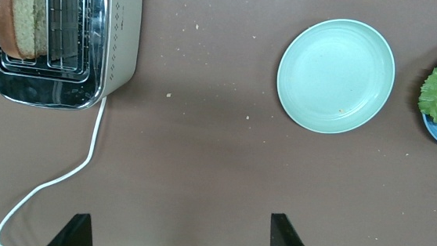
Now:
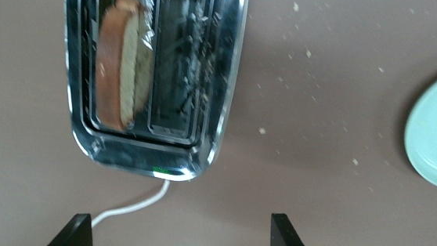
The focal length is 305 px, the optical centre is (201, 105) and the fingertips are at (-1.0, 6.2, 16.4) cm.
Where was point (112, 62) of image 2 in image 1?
out of view
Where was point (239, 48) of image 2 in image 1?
out of view
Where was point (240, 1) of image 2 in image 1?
out of view
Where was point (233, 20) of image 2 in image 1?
out of view
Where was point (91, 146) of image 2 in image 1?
[2, 84]
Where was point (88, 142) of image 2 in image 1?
[0, 81]
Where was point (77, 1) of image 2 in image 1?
out of view
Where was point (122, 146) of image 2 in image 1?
[28, 80]
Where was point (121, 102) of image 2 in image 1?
[16, 31]
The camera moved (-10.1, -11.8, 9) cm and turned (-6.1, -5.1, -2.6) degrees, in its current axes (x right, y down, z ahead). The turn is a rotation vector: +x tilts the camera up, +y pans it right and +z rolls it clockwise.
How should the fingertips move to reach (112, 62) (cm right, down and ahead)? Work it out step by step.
Match in image 1: out of view, so can't triangulate
Depth ≈ 21.9 cm
Right of the camera = (x − centre x) × depth / focal length = (112 − 201) × 21.9 / 305 = -6.4 cm
Down from the camera = (y − centre y) × depth / focal length = (62 − 105) × 21.9 / 305 = -3.1 cm
From the fingertips = (right, down, depth) − fingertips = (-6.4, -3.1, 21.9) − (-1.0, 6.2, 16.4) = (-5.4, -9.3, 5.5) cm
Between the fingers? no
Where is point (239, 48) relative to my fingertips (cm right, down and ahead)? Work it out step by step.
Match in image 1: out of view, so can't triangulate
Depth ≈ 25.7 cm
Right of the camera = (x − centre x) × depth / focal length = (239 − 201) × 25.7 / 305 = 3.2 cm
Down from the camera = (y − centre y) × depth / focal length = (48 − 105) × 25.7 / 305 = -4.8 cm
From the fingertips = (right, down, depth) − fingertips = (3.2, -4.8, 25.7) − (-1.0, 6.2, 16.4) = (4.2, -11.0, 9.3) cm
Between the fingers? no
